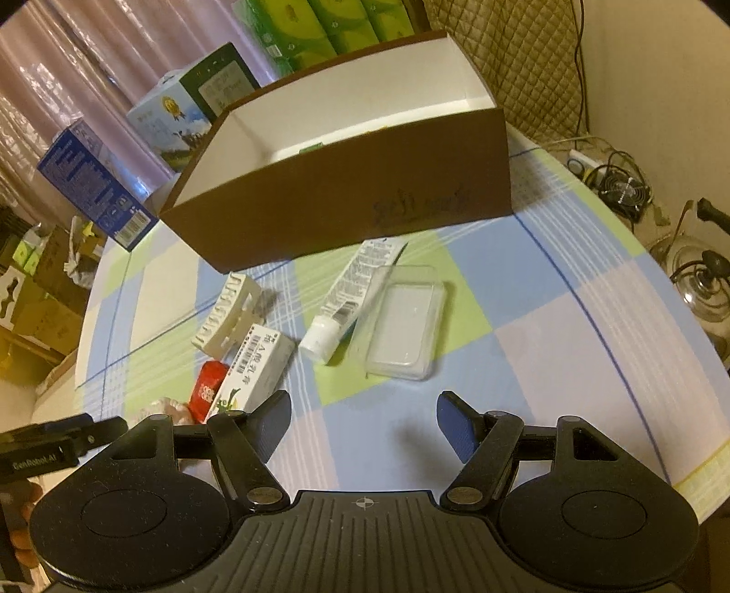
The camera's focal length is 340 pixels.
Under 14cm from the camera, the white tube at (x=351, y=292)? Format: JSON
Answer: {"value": false}
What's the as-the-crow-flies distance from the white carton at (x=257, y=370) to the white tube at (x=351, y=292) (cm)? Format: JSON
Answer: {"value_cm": 10.9}
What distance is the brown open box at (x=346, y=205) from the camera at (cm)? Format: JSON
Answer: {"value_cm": 30.3}
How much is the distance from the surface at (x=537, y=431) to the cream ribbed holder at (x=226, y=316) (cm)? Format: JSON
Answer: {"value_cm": 29.4}
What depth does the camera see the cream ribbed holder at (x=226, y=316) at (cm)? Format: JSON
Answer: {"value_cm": 31.1}
